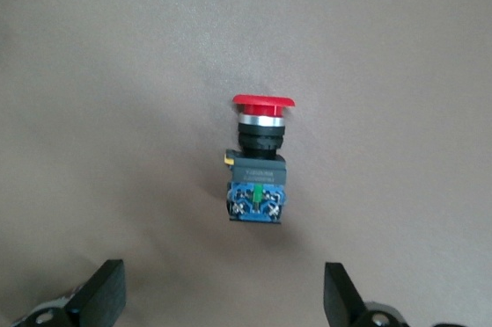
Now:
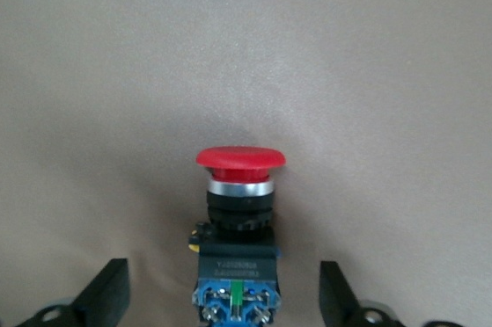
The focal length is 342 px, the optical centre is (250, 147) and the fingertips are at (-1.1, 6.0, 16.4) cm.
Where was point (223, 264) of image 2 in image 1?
[250, 172]
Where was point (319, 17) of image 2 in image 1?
[321, 5]
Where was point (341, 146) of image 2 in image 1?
[332, 100]
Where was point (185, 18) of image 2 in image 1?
out of view
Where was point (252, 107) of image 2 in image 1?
[269, 68]
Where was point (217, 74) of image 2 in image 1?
[245, 42]
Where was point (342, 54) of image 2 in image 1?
[336, 34]
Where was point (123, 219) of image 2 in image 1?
[172, 147]
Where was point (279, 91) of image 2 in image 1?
[290, 58]
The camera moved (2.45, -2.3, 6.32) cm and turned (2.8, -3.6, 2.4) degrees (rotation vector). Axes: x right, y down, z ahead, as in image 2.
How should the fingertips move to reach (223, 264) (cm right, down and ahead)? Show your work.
Match in image 1: (250, 172)
Lens distortion: small
Without the rotation = (250, 172) rotated by (-2.8, 3.6, -2.4) degrees = (273, 188)
Disparity in y = 188 - 264 = -76 px
Pixels from centre = 188 - 147 = 41 px
Depth = (focal length * move down - pixels from centre * move ahead) / disparity = (342 * (-2.3) - 41 * 6.32) / (-76) = (-786.6 - 259.12) / (-76) = -1045.72 / (-76) = 13.8 cm
Right of the camera = (x - centre x) * depth / focal length = (223 - 250) * 13.8 / 342 = -1.1 cm
Down from the camera = (y - centre y) * depth / focal length = (264 - 147) * 13.8 / 342 = 4.7 cm
From the fingertips = (right, down, depth) - fingertips = (-1.1, 4.7, 13.8) - (-1.1, 6.0, 16.4) = (0.0, -1.3, -2.6) cm
Between the fingers? maybe
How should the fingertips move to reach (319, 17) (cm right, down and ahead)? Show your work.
Match in image 1: (321, 5)
Lens distortion: small
Without the rotation = (321, 5) rotated by (-2.8, 3.6, -2.4) degrees = (336, 19)
Disparity in x = 336 - 319 = 17 px
Pixels from centre = 336 - 250 = 86 px
Depth = (focal length * move right - pixels from centre * move ahead) / disparity = (342 * 2.45 - 86 * 6.32) / 17 = (837.9 - 543.52) / 17 = 294.38 / 17 = 17.3 cm
Right of the camera = (x - centre x) * depth / focal length = (319 - 250) * 17.3 / 342 = 3.5 cm
Down from the camera = (y - centre y) * depth / focal length = (17 - 147) * 17.3 / 342 = -6.6 cm
From the fingertips = (right, down, depth) - fingertips = (3.5, -6.6, 17.3) - (-1.1, 6.0, 16.4) = (4.6, -12.6, 0.9) cm
Between the fingers? no
